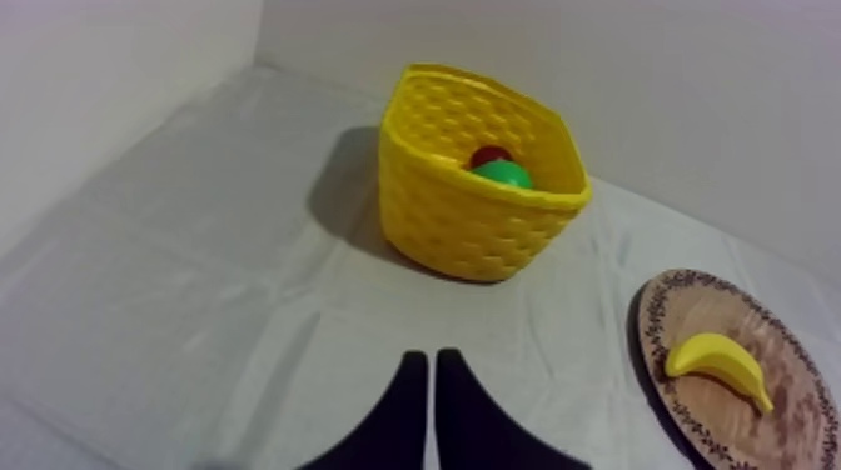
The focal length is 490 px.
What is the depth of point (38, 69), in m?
0.275
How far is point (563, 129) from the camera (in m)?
0.463
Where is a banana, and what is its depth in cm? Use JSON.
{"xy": [720, 365], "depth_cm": 38.3}
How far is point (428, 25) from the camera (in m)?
0.599
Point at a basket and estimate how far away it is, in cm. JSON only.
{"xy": [463, 188], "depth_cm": 33.6}
